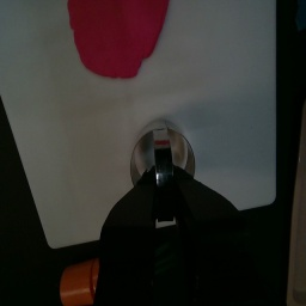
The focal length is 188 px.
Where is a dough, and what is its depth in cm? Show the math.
Location: (117, 36)
Edge pixels: (74, 39), (157, 39)
Size in pixels = 157 - 74 = 83 px
True size: about 8.2 cm
Depth = focal length * true size / size in pixels = 188 * 8.2 / 83 = 18.6 cm
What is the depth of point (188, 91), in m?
0.193
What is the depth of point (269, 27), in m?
0.179
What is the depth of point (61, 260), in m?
0.240
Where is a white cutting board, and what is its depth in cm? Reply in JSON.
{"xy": [221, 72], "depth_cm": 18.8}
